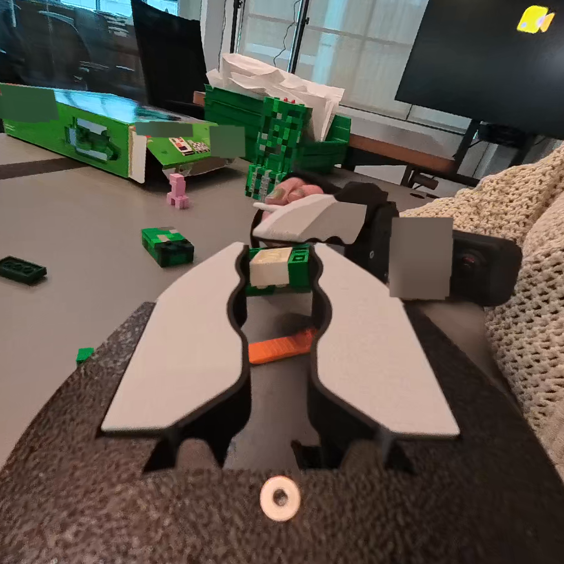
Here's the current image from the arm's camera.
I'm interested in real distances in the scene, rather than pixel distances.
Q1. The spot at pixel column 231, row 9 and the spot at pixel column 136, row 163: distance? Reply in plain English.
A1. It comes to 4.39m.

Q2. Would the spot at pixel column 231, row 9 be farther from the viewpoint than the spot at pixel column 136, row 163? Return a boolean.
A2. true

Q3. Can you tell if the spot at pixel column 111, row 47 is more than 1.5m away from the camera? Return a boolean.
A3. true

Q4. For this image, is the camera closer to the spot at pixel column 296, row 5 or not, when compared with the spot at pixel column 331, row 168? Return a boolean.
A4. false

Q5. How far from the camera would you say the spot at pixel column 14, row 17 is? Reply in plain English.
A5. The spot at pixel column 14, row 17 sits about 2.68m away.

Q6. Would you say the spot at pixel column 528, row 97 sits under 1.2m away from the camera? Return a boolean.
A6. false

